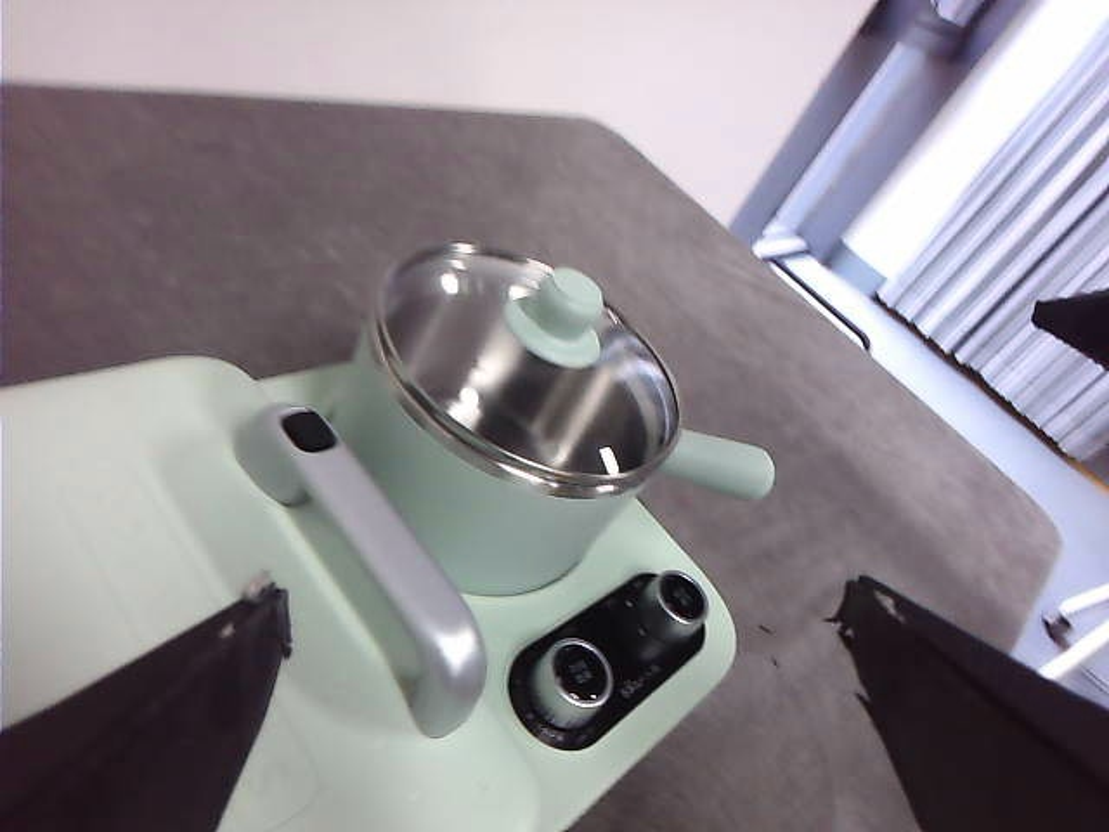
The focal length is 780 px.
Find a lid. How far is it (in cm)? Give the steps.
Location: (506, 354)
Edges: (379, 316), (677, 423)
Apparent size = √((677 − 379)² + (423 − 316)²) = 317 px
Actual size ≈ 14.9 cm
Depth = focal length × actual size ÷ apparent size = 780 × 14.9 ÷ 317 = 36.7 cm
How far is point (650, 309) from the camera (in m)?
0.776
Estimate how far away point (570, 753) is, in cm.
33.6
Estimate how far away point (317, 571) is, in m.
0.304
